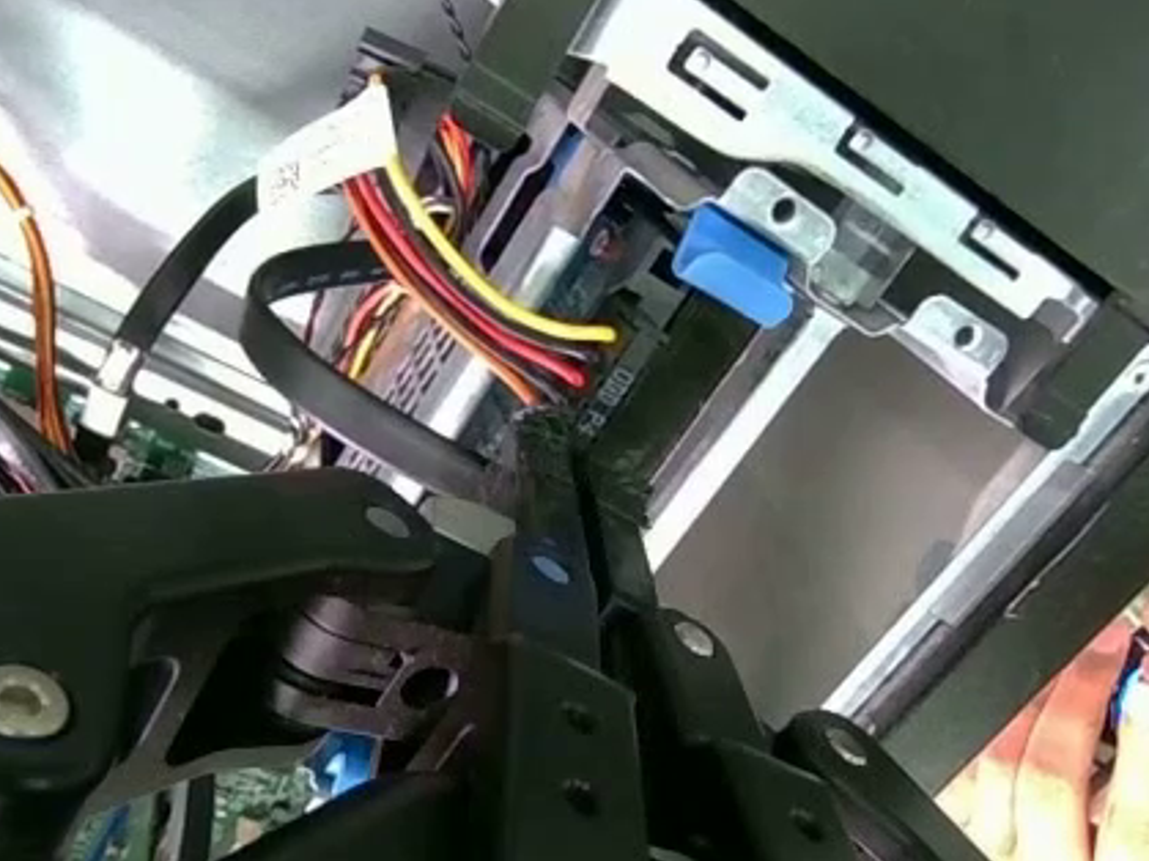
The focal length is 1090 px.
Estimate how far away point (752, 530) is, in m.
0.260
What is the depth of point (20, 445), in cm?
24.0
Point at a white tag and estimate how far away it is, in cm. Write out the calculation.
Pixel: (344, 143)
Endpoints: (259, 201), (390, 115)
Size in pixels = sqrt((390 - 259)**2 + (201 - 115)**2) = 157 px
Actual size ~ 2.4 cm
Depth = focal length * actual size / size in pixels = 1090 * 2.4 / 157 = 16.7 cm
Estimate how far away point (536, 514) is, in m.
0.130
